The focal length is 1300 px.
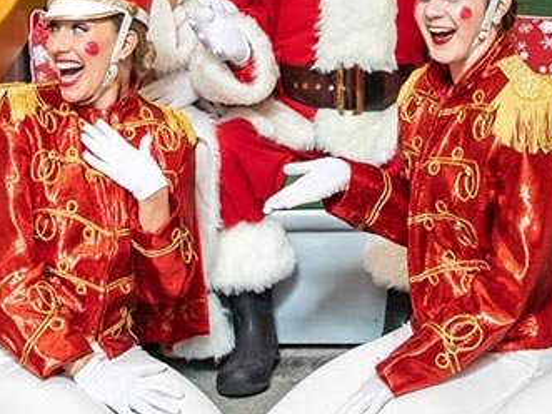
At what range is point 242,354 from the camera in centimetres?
330

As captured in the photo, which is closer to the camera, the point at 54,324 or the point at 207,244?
the point at 54,324

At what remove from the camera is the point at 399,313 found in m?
3.41

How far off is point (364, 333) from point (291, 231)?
359mm

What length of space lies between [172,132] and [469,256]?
67cm

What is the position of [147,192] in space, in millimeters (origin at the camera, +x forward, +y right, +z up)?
(2552, -253, 28)

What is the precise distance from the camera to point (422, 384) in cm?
237

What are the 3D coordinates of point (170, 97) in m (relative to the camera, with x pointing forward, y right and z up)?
(3.42, -0.28, 0.29)

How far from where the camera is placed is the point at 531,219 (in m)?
2.34

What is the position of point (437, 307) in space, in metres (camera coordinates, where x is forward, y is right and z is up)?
(2.44, 0.30, -0.19)

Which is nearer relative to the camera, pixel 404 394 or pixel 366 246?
pixel 404 394

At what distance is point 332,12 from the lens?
345 centimetres

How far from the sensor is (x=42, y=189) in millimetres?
2595

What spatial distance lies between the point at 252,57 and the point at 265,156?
257 millimetres

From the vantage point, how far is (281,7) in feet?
11.6

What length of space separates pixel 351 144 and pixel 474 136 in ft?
3.20

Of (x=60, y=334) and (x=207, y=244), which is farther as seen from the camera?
(x=207, y=244)

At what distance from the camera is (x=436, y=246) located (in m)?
2.49

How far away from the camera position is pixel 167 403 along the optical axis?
2.49m

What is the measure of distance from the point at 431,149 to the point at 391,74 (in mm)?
981

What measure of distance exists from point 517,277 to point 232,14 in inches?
49.8
